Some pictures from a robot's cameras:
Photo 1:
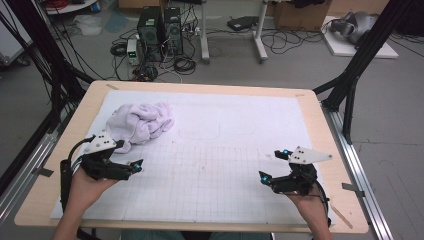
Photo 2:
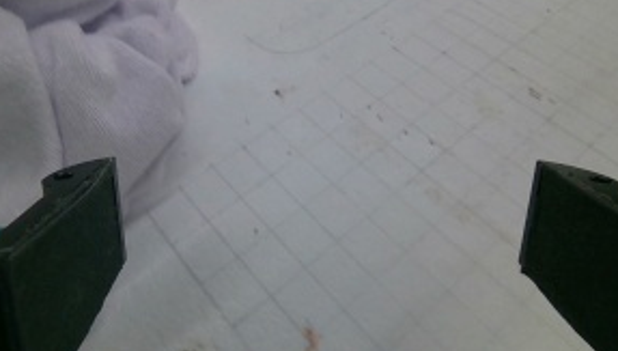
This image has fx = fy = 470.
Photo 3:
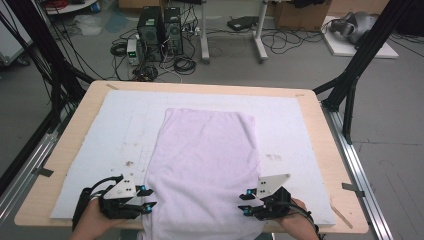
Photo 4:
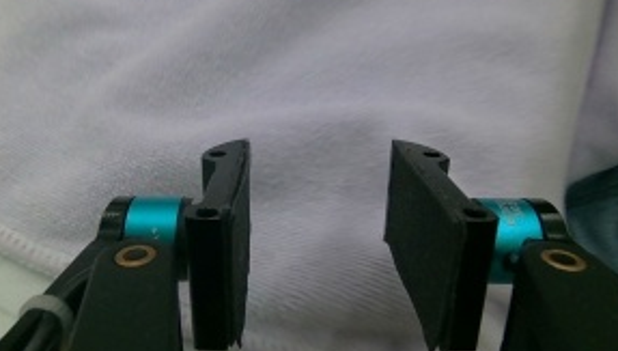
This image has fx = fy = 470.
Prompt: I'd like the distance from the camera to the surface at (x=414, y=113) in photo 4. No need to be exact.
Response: 16 cm

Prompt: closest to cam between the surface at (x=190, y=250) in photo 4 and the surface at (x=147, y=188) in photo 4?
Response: The surface at (x=190, y=250) in photo 4

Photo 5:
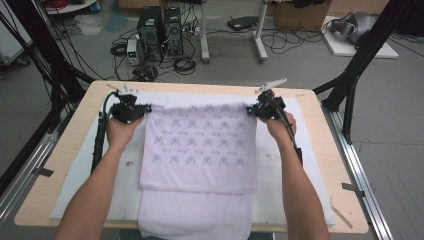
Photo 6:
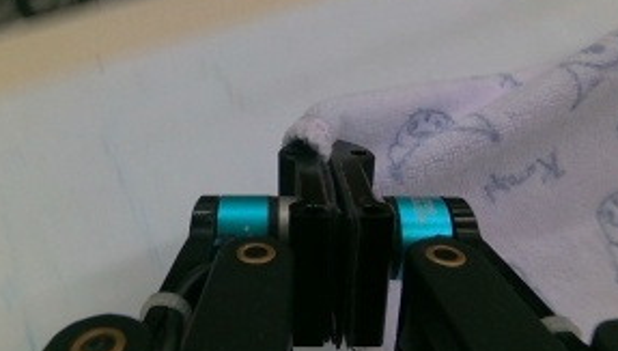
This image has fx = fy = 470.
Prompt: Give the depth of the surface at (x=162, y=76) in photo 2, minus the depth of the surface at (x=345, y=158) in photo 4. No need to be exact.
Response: 4 cm

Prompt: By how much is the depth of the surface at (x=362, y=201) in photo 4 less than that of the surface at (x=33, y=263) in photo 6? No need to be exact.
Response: 5 cm

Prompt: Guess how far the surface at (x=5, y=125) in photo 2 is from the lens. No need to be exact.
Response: 15 cm

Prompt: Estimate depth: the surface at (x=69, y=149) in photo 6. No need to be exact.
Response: 22 cm

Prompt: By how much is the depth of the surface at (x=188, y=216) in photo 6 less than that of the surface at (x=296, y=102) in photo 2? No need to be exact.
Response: 6 cm

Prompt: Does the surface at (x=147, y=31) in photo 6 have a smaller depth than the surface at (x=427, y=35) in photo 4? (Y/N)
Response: N

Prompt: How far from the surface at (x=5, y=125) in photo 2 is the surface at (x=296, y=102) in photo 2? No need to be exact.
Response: 15 cm

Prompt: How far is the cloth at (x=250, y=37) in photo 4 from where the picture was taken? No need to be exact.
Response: 17 cm

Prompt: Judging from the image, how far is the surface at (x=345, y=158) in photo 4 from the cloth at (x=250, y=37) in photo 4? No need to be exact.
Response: 6 cm

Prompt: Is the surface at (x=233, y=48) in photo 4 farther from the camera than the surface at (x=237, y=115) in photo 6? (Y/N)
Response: N

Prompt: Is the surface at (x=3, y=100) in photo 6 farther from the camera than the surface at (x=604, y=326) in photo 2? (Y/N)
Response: Y

